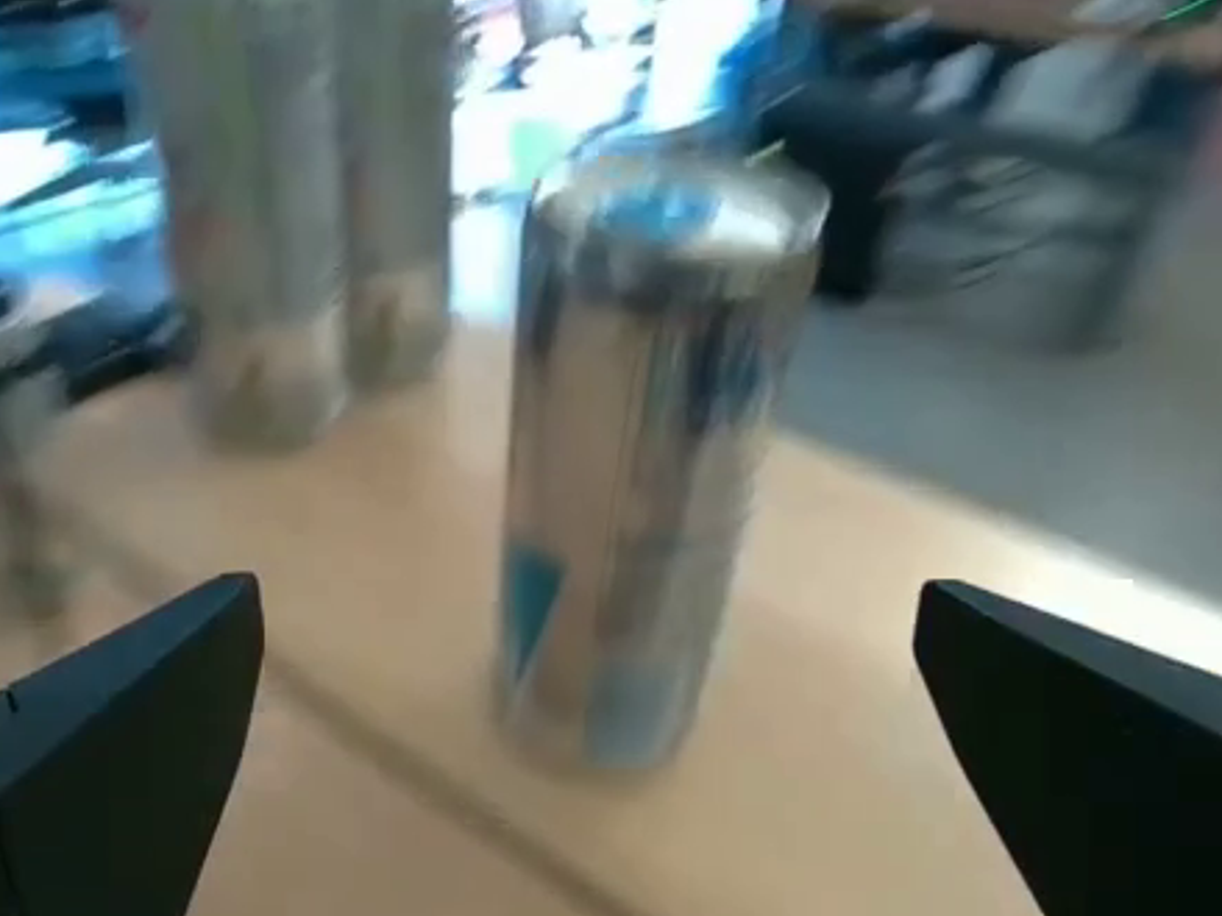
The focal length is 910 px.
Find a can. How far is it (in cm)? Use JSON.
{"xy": [226, 23], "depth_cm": 23.2}
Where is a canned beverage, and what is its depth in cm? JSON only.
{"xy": [666, 238], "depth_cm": 14.4}
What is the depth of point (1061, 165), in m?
2.452
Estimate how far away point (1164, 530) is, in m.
1.962
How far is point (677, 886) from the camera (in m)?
0.196
